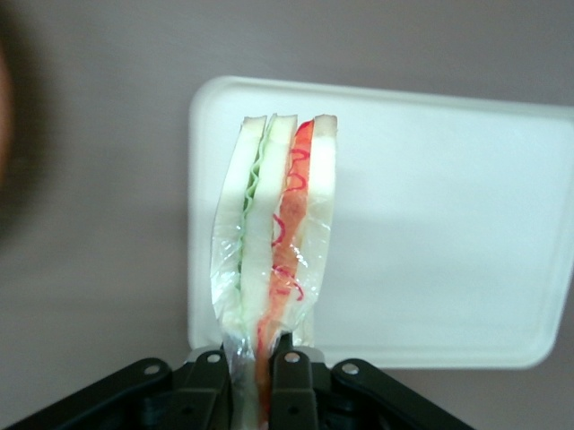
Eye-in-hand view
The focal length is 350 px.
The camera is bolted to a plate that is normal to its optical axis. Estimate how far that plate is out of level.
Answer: 12 degrees
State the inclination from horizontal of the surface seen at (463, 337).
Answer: 0 degrees
